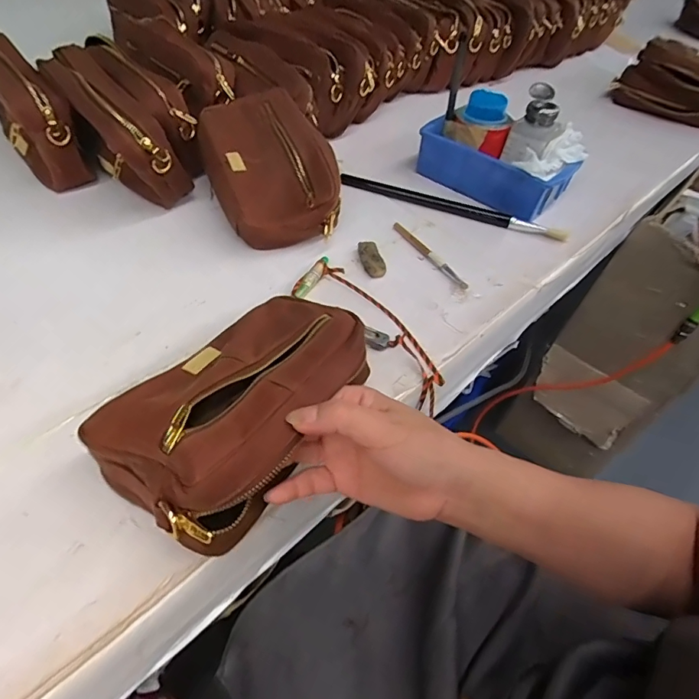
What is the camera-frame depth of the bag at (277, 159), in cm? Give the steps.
Opposite edges: (248, 95), (292, 245)
Actual span across the line of sight ≈ 18.0 cm
Span in pixels = √((292 - 248)² + (245 - 95)²) = 156 px
Focal length ≈ 480 px
Distance = focal length · actual span / span in pixels = 480 · 18.0 / 156 = 55.4 cm
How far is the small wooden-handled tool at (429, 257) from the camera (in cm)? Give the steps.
Opposite edges: (394, 224), (467, 288)
Actual span across the line of sight ≈ 11.1 cm
Span in pixels = √((467 - 394)² + (288 - 224)²) = 97 px
Distance = focal length · actual span / span in pixels = 480 · 11.1 / 97 = 54.9 cm
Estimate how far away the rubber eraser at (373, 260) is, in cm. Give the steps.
Opposite edges: (362, 241), (380, 277)
Actual span across the line of sight ≈ 4.5 cm
Span in pixels = √((380 - 362)² + (277 - 241)²) = 40 px
Distance = focal length · actual span / span in pixels = 480 · 4.5 / 40 = 54.0 cm
